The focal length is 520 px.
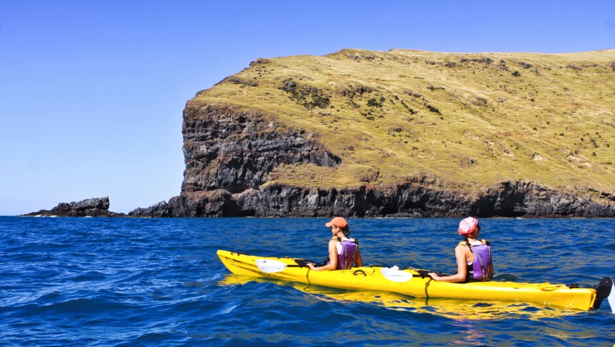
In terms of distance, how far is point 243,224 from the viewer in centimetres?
4666

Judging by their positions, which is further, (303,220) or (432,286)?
(303,220)

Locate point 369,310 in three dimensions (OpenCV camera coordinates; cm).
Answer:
(119, 260, 994)

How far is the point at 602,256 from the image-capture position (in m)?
17.2

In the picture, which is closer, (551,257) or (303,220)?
(551,257)

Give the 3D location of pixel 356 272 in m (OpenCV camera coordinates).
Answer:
(1.12, 2.23, 11.83)

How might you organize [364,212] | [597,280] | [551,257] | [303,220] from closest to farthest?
[597,280] → [551,257] → [303,220] → [364,212]

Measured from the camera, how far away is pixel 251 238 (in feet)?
92.3

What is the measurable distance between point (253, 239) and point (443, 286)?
686 inches

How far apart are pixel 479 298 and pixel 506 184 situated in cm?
6444

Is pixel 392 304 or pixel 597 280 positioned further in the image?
pixel 597 280

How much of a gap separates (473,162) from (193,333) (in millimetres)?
75213

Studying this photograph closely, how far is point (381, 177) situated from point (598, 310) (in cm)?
6317

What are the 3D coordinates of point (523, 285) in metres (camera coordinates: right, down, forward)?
(4.24, 2.21, 10.30)

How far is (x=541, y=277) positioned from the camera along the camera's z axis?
1347 centimetres

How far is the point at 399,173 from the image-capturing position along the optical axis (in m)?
73.4

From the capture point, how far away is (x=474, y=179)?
72.9 m

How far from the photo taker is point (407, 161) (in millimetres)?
77062

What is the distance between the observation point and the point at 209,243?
25438 mm

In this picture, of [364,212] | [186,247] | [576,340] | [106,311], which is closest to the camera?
[576,340]

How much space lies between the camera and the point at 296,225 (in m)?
43.1

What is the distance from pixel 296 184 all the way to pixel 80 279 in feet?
191

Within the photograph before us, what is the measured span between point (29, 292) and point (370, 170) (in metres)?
63.4
